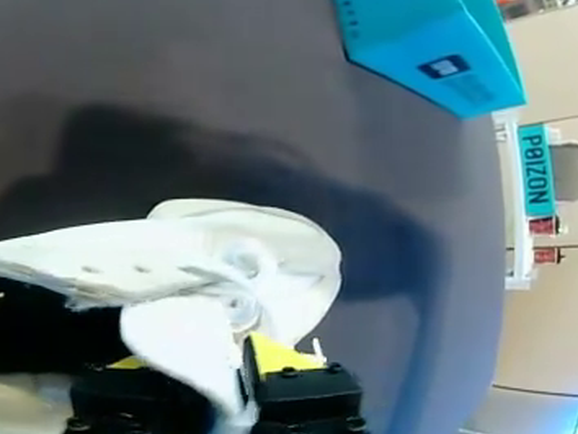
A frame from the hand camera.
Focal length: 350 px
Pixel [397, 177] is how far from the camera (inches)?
Estimated at 14.9 inches.
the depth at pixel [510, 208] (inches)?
The camera is 53.3 inches from pixel [510, 208].
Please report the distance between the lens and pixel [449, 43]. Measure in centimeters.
About 28.9 centimeters from the camera.
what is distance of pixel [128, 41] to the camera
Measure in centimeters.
Pixel [128, 41] sits about 18.2 centimeters away.
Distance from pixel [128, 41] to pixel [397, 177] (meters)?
About 0.306 meters.
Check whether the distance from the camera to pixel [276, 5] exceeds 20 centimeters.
yes
